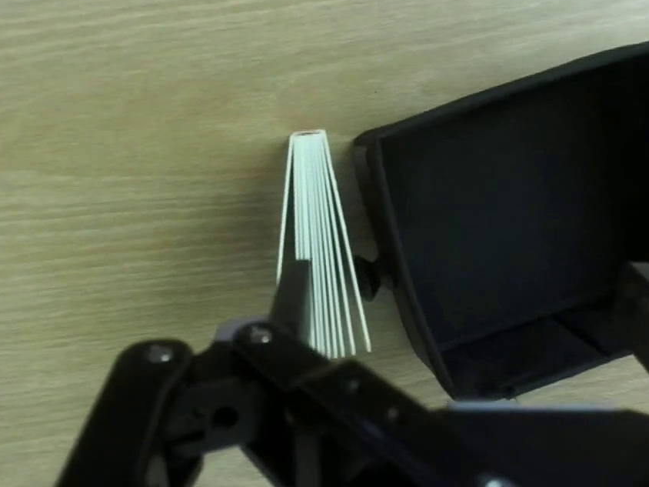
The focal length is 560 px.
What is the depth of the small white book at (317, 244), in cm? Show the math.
Actual span ≈ 2.8 cm
Edges: (279, 253), (348, 238)
Span in the image = √((348 - 279)² + (253 - 238)²) = 71 px
Depth = focal length · actual span / span in the image = 560 · 2.8 / 71 = 22.1 cm
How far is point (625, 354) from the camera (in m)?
0.273
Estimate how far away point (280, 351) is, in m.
0.110
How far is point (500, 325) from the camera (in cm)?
32.5
